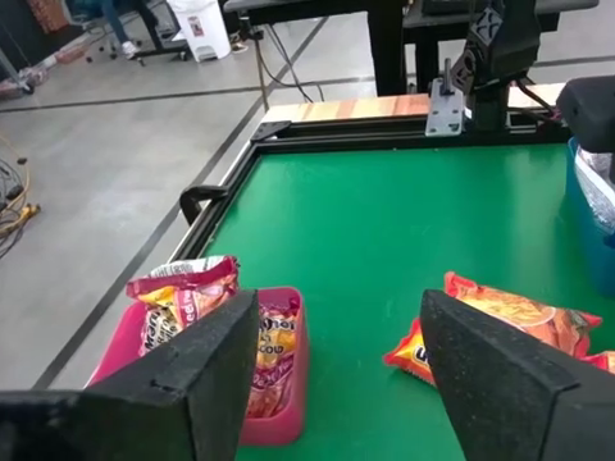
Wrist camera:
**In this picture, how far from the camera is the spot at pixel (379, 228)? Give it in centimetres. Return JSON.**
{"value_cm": 52.0}

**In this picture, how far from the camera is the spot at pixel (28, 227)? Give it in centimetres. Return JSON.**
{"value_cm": 241.1}

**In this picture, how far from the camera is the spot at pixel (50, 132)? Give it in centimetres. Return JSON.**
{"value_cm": 344.3}

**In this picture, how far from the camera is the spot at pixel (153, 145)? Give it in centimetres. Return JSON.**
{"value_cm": 285.0}

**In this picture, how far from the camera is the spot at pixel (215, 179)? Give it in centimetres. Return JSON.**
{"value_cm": 235.6}

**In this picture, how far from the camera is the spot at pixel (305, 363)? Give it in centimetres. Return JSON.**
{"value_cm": 37.8}

